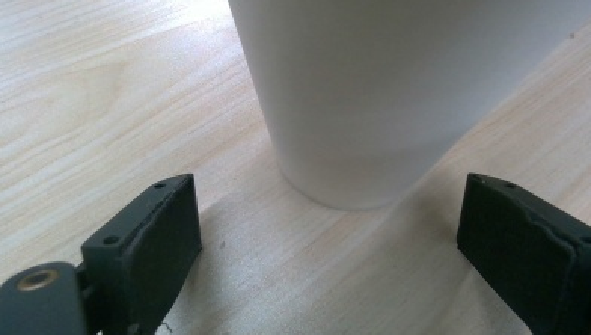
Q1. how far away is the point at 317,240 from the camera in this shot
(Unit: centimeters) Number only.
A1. 10.6

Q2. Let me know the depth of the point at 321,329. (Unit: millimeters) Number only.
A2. 93

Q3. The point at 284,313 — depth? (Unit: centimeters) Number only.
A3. 9.5

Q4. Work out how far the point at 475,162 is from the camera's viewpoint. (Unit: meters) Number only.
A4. 0.119

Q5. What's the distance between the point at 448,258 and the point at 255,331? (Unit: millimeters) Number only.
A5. 63

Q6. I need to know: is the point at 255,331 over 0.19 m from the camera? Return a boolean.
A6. False

